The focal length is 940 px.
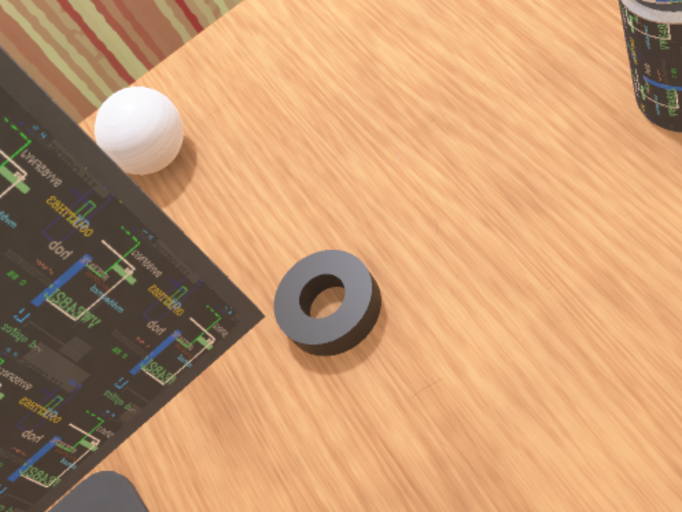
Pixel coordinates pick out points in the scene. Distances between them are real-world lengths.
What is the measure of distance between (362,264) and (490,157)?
116mm

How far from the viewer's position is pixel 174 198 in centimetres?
72.5

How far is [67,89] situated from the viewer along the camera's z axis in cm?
116.6

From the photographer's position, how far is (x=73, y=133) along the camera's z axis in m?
0.349

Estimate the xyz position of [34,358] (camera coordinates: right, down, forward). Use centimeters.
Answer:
(-13.1, 4.4, 40.5)

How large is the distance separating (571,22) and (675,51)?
0.155 meters

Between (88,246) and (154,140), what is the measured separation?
32.7 cm

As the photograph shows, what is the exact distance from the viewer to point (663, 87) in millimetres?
556

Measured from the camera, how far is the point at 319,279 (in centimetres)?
62.1

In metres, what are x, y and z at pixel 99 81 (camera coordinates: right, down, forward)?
(-0.302, -0.218, 1.180)

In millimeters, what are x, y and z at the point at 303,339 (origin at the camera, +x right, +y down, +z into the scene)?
(-23, 53, 597)

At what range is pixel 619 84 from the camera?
627mm

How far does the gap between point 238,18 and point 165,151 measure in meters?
0.159

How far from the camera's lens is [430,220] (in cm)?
63.0

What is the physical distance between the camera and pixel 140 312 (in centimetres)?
42.5

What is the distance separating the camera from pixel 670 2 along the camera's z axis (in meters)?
0.500
